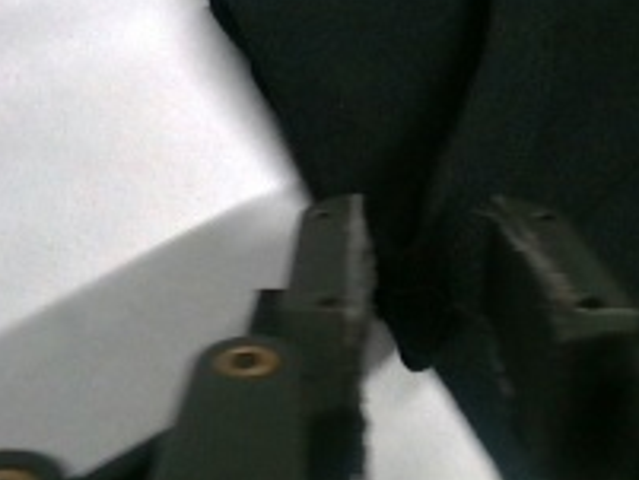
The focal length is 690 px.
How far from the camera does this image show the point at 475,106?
12.4cm

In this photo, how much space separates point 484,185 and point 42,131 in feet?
0.235

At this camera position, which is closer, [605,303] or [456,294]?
[605,303]

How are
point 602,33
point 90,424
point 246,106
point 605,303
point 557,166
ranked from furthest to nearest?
1. point 602,33
2. point 557,166
3. point 246,106
4. point 90,424
5. point 605,303

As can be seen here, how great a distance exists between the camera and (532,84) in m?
0.140

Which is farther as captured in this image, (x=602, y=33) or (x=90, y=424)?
(x=602, y=33)

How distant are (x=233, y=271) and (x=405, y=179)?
0.101 ft

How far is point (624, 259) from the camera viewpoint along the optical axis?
5.56 inches

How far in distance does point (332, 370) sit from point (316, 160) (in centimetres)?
4.0

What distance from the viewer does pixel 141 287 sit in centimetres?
10.3

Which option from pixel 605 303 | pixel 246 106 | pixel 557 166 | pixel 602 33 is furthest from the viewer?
pixel 602 33

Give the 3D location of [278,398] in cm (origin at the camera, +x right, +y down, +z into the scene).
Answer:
(-0.4, 1.4, 6.4)

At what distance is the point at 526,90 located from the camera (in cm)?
13.8

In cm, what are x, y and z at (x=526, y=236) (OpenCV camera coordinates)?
(2.7, 0.0, 8.8)

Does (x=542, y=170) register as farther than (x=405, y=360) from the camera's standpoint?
Yes

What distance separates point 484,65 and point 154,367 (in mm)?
82

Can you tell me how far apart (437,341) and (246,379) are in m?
0.042

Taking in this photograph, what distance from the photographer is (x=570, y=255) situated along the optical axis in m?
0.083

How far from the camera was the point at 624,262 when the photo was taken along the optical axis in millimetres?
141

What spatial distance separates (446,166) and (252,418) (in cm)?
6.5

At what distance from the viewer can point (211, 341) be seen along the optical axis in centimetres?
10.5

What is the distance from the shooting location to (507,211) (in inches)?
3.73

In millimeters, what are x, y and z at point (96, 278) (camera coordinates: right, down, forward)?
(-31, 5, 100)
